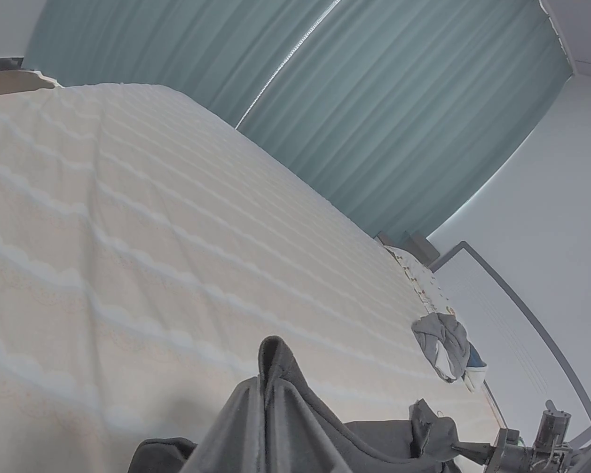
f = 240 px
<question>Where along the depth axis is the spot at (471, 173), counting from the camera (inches)?</question>
<answer>68.2 inches</answer>
<question>I'd like the distance from the camera to the spot at (120, 127). Give it in inches.</question>
<answer>14.5 inches</answer>
<question>Does the spot at (73, 167) appear deeper in the image than the spot at (471, 319)? Answer yes or no.</question>
<answer>no</answer>
<question>Which is more close to camera, the spot at (341, 376) or the spot at (428, 153)?</question>
<answer>the spot at (341, 376)</answer>
<question>Guess how far the spot at (286, 230) is from the lens. Give it in inches.</question>
<answer>22.0 inches</answer>
<question>how far is the spot at (471, 173) from the spot at (341, 376) in real life
Give it in inches.</question>
<answer>81.9 inches</answer>
